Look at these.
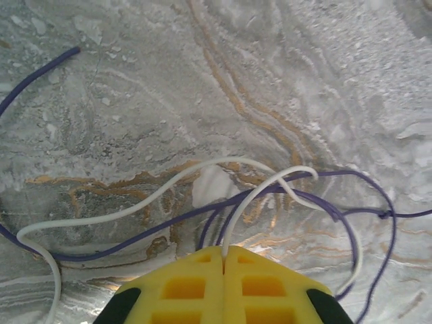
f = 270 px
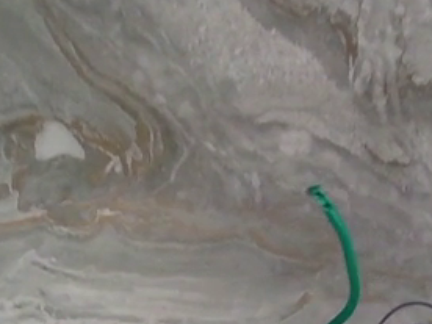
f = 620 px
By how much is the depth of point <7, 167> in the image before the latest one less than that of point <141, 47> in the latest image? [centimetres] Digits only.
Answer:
22.5
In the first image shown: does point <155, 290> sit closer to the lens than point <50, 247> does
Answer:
yes
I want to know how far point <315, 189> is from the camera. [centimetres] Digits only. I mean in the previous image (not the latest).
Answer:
13.0
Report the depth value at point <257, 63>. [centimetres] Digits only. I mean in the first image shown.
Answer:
11.6
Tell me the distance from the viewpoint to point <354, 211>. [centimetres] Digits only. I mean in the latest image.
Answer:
36.2
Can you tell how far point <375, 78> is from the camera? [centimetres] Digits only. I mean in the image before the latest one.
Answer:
13.8
